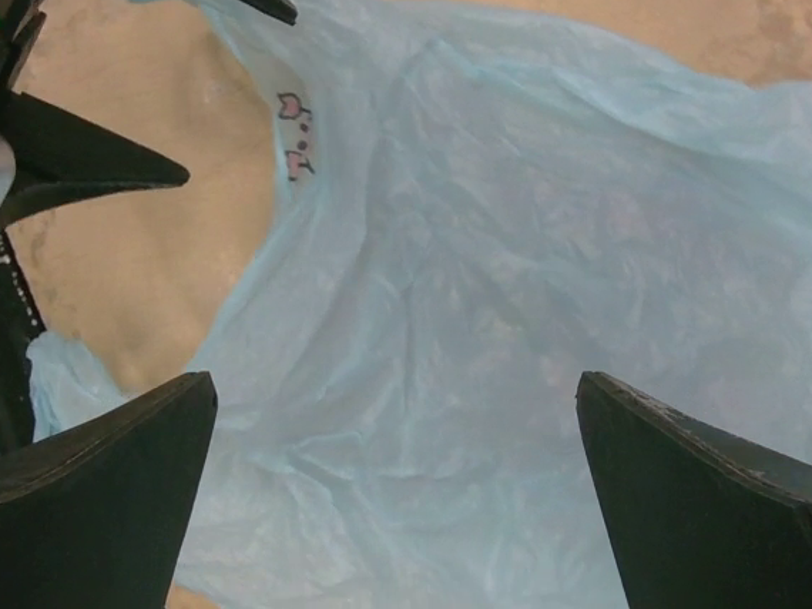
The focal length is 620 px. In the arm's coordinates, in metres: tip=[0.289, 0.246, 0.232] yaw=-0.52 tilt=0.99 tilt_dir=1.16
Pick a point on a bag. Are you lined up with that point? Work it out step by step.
Bag: pixel (570, 208)
Where the gripper would land if lowered vertically: (464, 387)
Error right in the image ≈ 0.059 m
Error up in the image ≈ 0.089 m
Image right, in the arm's axes = (cos(yaw), sin(yaw)) = (cos(-0.52), sin(-0.52)) = (0.868, -0.497)
Image up, in the arm's axes = (-sin(yaw), cos(yaw)) = (0.497, 0.868)
Move = error right * image right + error up * image up = 0.059 * (0.868, -0.497) + 0.089 * (0.497, 0.868) = (0.095, 0.048) m
New position = tip + move = (0.289, 0.246) + (0.095, 0.048) = (0.384, 0.294) m
Distance to move = sqrt(0.095^2 + 0.048^2) = 0.106 m
Lined up (within 0.02 m)? 0.106 >= 0.02, so no
